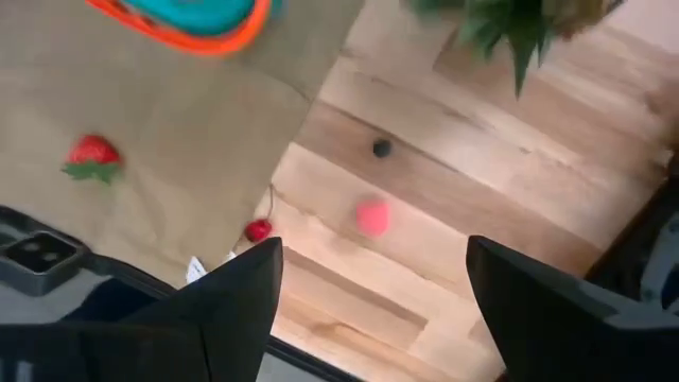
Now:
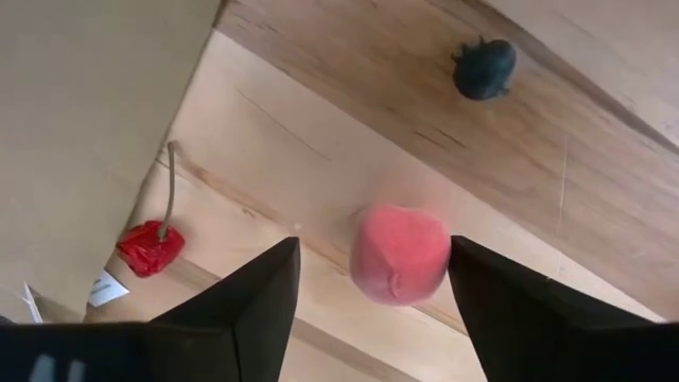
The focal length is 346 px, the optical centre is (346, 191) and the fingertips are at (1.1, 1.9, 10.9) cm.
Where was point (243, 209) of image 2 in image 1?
[299, 211]
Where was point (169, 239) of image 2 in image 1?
[268, 225]
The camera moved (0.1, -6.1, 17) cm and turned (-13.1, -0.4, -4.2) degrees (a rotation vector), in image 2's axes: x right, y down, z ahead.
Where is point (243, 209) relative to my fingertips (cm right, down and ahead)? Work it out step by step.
Match in image 1: (299, 211)
Lens distortion: small
Without the rotation = (299, 211) rotated by (13.1, 0.4, 4.2) degrees = (302, 128)
Parallax in y = 128 - 209 = -81 px
Pixels from centre = 128 - 191 = -63 px
Depth = (focal length * move down - pixels from centre * move ahead) / parallax = (346 * (-6.1) - (-63) * 17) / (-81) = (-2110.6 - (-1071)) / (-81) = -1039.6 / (-81) = 12.8 cm
Right of the camera = (x - centre x) * depth / focal length = (243 - 346) * 12.8 / 346 = -3.8 cm
Down from the camera = (y - centre y) * depth / focal length = (209 - 191) * 12.8 / 346 = 0.7 cm
Offset = (right, down, depth) - fingertips = (-3.8, 0.7, 12.8) - (1.1, 1.9, 10.9) = (-4.9, -1.2, 1.9) cm
Between the fingers? no
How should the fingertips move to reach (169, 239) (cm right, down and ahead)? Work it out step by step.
Match in image 1: (268, 225)
Lens distortion: small
Without the rotation = (268, 225) rotated by (13.1, 0.4, 4.2) degrees = (271, 140)
Parallax in x = 271 - 169 = 102 px
Pixels from centre = 271 - 346 = -75 px
Depth = (focal length * move right - pixels from centre * move ahead) / parallax = (346 * 0.1 - (-75) * 17) / 102 = (34.6 - (-1275)) / 102 = 1309.6 / 102 = 12.8 cm
Right of the camera = (x - centre x) * depth / focal length = (169 - 346) * 12.8 / 346 = -6.5 cm
Down from the camera = (y - centre y) * depth / focal length = (239 - 191) * 12.8 / 346 = 1.8 cm
Offset = (right, down, depth) - fingertips = (-6.5, 1.8, 12.8) - (1.1, 1.9, 10.9) = (-7.6, -0.1, 1.9) cm
Between the fingers? no
